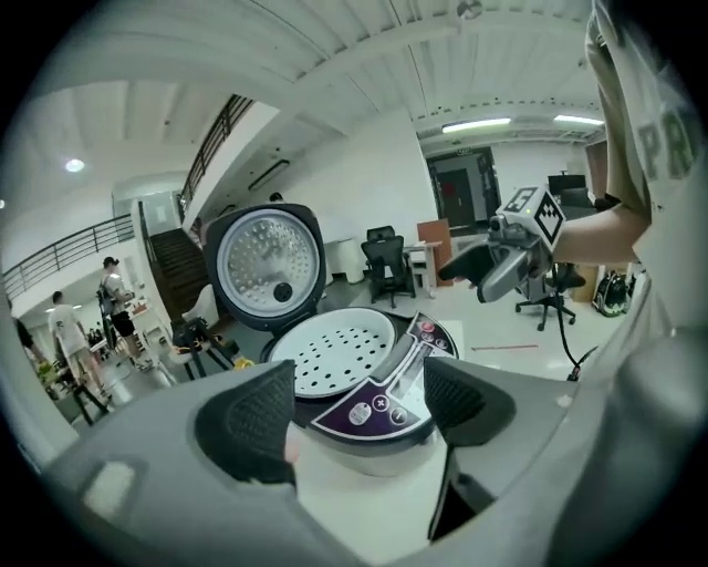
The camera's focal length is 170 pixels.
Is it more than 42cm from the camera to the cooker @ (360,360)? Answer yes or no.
no

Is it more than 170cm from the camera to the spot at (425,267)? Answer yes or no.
yes

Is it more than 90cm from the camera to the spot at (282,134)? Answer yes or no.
yes

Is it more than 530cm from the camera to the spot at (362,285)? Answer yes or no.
no

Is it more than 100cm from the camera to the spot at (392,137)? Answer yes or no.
yes

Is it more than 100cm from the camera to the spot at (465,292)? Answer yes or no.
yes

